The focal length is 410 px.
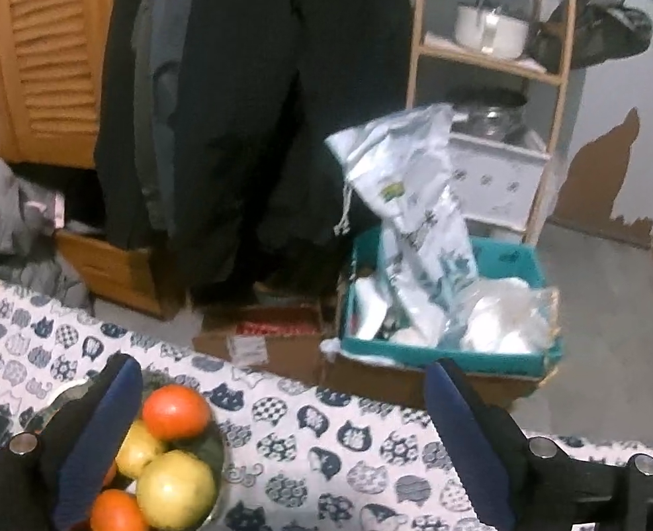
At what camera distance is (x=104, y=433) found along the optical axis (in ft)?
0.270

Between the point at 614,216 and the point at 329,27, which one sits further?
the point at 614,216

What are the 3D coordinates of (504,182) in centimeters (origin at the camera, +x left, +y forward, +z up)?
(-33.9, 71.1, 15.3)

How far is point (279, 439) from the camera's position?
0.400 meters

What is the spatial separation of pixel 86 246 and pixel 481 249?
91.6cm

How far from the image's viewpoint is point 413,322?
616 millimetres

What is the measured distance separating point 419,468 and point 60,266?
0.979 metres

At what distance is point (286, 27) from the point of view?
50.3 centimetres

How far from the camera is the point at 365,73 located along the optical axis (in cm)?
59.8

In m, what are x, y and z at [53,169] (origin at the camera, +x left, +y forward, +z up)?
(0.742, 0.919, 0.264)

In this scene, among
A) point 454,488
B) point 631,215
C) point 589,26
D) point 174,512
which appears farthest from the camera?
point 631,215

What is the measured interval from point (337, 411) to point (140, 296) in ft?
2.294

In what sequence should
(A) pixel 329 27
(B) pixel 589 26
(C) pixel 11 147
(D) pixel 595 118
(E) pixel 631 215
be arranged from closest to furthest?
1. (A) pixel 329 27
2. (B) pixel 589 26
3. (C) pixel 11 147
4. (D) pixel 595 118
5. (E) pixel 631 215

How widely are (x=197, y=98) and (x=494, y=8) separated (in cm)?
56.0

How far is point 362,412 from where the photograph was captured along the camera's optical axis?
0.436 meters

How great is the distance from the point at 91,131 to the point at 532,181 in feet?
2.843

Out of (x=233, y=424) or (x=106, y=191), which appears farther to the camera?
(x=106, y=191)

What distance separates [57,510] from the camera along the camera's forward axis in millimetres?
57

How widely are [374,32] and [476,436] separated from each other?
705 millimetres

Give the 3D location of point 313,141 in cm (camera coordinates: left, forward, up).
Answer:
(1.7, 59.2, 18.5)

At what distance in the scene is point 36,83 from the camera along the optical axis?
647 mm

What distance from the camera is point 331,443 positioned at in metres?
0.409

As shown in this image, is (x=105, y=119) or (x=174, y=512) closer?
(x=174, y=512)
